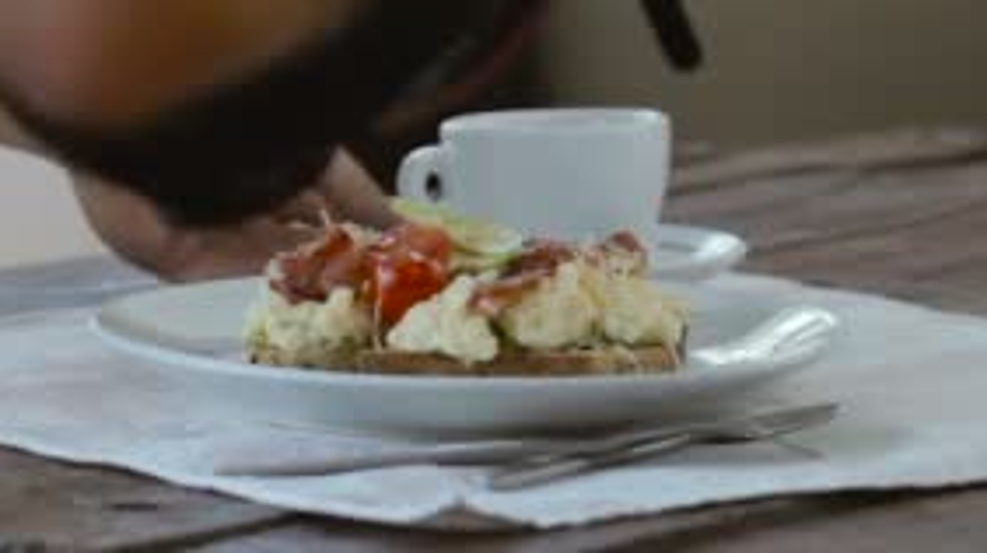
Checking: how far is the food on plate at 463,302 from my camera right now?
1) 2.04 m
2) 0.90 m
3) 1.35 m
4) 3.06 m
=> 1
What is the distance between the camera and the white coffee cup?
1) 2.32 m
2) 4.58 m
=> 1
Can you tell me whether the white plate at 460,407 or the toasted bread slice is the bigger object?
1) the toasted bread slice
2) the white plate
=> 2
